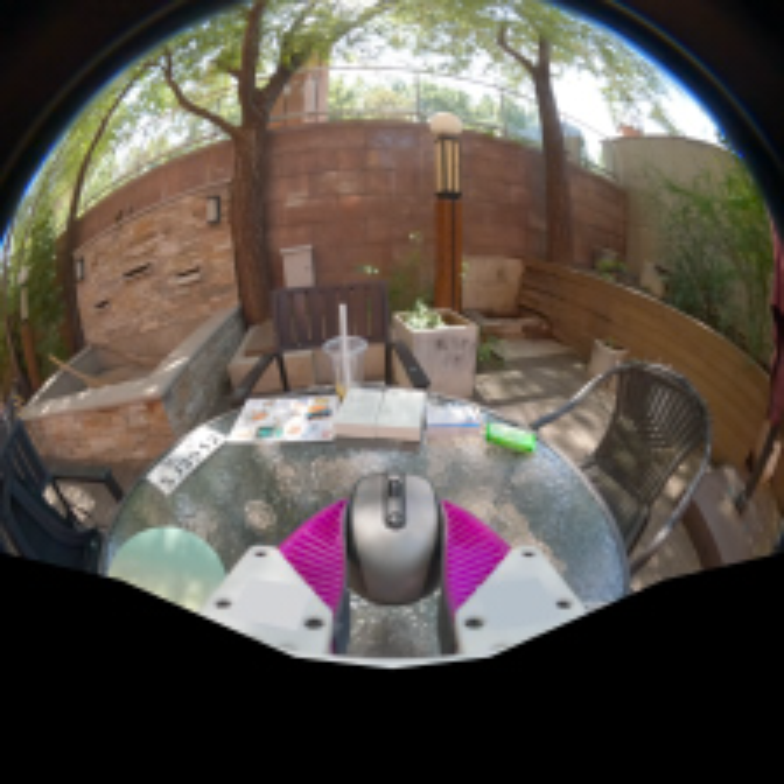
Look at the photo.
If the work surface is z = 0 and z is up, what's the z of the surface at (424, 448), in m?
0.000
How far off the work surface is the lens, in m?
0.330
